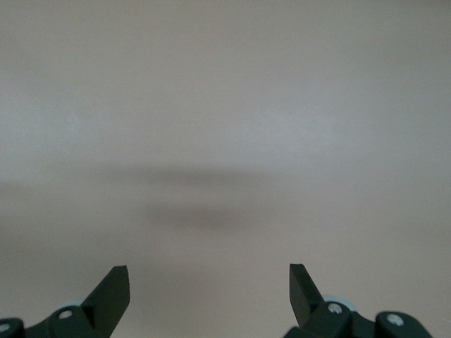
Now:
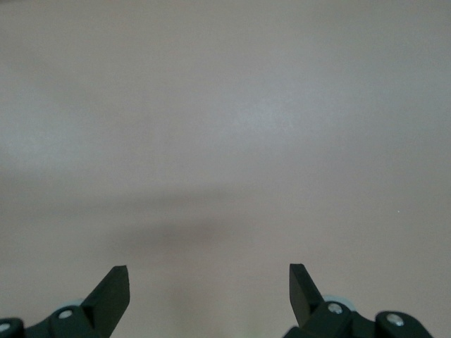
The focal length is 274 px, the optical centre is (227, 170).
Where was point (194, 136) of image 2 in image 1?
[196, 182]
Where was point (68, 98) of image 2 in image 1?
[56, 113]
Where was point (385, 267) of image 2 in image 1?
out of view
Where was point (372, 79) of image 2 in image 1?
[438, 145]
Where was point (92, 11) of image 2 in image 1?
[98, 13]
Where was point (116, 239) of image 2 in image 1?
[87, 287]
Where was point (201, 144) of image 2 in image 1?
[204, 193]
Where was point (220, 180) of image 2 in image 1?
[221, 240]
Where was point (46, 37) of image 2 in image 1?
[41, 37]
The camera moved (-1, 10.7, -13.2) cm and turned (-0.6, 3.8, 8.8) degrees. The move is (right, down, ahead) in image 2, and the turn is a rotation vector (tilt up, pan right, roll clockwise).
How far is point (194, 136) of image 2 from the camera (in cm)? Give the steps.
Same point in image 1: (196, 182)
Lens distortion: small
With the camera's turn undone = (196, 182) rotated by (0.6, -3.8, -8.8) degrees = (180, 185)
Parallax in y = 185 - 136 = 49 px
Pixels from centre = 185 - 170 = 15 px
Depth = (focal length × move down - pixels from centre × move ahead) / parallax = (274 × 10.7 - 15 × (-13.2)) / 49 = (2931.8 - (-198)) / 49 = 3129.8 / 49 = 63.9 cm
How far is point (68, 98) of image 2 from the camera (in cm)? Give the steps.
Same point in image 1: (56, 113)
Lens distortion: small
With the camera's turn undone = (56, 113) rotated by (0.6, -3.8, -8.8) degrees = (22, 137)
Parallax in x = 22 - 68 = -46 px
Pixels from centre = 22 - 227 = -205 px
Depth = (focal length × move right - pixels from centre × move ahead) / parallax = (274 × (-1) - (-205) × (-13.2)) / (-46) = (-274 - 2706) / (-46) = -2980 / (-46) = 64.8 cm
